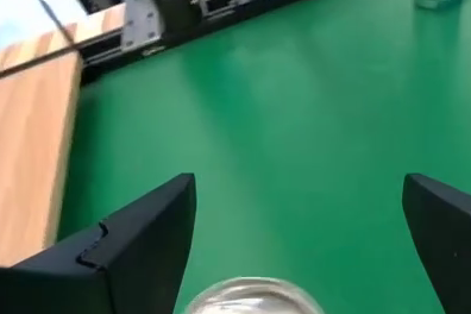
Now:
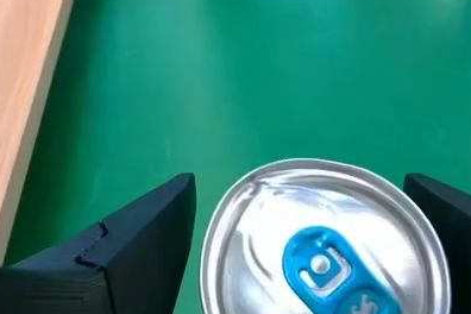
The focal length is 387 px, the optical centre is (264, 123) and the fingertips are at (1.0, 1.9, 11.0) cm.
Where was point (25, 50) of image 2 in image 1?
[36, 186]
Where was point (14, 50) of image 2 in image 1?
[27, 187]
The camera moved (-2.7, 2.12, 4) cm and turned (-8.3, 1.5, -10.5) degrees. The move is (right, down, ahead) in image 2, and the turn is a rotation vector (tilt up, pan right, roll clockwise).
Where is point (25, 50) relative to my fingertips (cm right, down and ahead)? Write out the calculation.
Same point in image 1: (36, 186)
Lens distortion: small
Without the rotation = (36, 186) rotated by (8.3, -1.5, 10.5) degrees = (21, 86)
Disparity in y = 86 - 50 = 36 px
Pixels from centre = 86 - 123 = -37 px
Depth = (focal length · move down - pixels from centre · move ahead) / disparity = (387 · 2.12 - (-37) · 4) / 36 = (820.44 - (-148)) / 36 = 968.44 / 36 = 26.9 cm
Right of the camera ≈ -16.8 cm
Down from the camera ≈ -5.1 cm
From the fingertips = (right, down, depth) - fingertips = (-16.8, -5.1, 26.9) - (1.0, 1.9, 11.0) = (-17.8, -7.0, 15.9) cm
Between the fingers? no
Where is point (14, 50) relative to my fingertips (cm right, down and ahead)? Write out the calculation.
Same point in image 1: (27, 187)
Lens distortion: small
Without the rotation = (27, 187) rotated by (8.3, -1.5, 10.5) degrees = (11, 86)
Disparity in y = 86 - 50 = 36 px
Pixels from centre = 86 - 123 = -37 px
Depth = (focal length · move down - pixels from centre · move ahead) / disparity = (387 · 2.12 - (-37) · 4) / 36 = (820.44 - (-148)) / 36 = 968.44 / 36 = 26.9 cm
Right of the camera ≈ -17.6 cm
Down from the camera ≈ -5.1 cm
From the fingertips = (right, down, depth) - fingertips = (-17.6, -5.1, 26.9) - (1.0, 1.9, 11.0) = (-18.6, -7.0, 15.9) cm
Between the fingers? no
